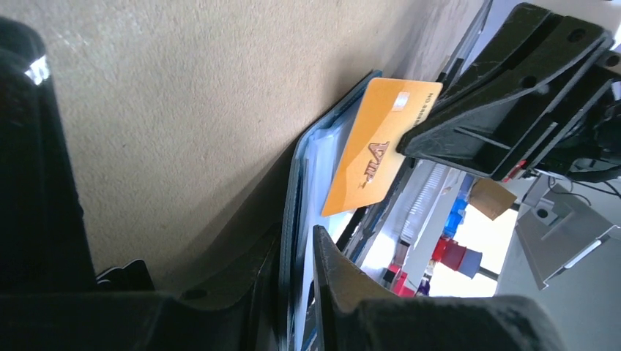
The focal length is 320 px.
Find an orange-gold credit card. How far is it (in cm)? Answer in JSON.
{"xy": [398, 99], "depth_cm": 15.7}
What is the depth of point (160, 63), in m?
0.072
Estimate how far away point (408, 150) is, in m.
0.183
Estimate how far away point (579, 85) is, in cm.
19.1
